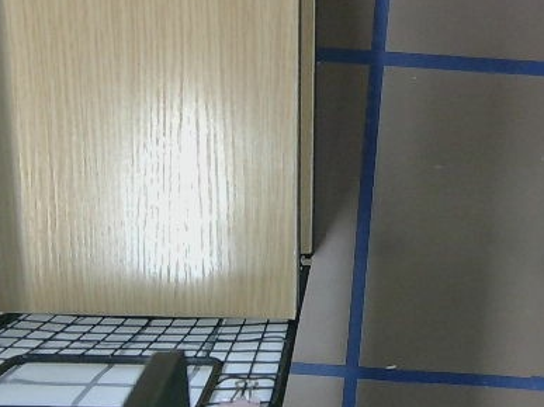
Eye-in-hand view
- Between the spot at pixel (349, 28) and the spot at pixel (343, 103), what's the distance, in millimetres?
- 52 mm
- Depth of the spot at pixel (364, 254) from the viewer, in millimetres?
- 471 mm
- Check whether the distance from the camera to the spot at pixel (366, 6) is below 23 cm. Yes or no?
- no
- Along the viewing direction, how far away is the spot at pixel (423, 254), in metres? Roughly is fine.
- 0.47 m
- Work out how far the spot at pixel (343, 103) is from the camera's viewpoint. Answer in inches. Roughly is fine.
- 18 in
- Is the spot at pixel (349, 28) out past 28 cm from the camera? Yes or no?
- yes
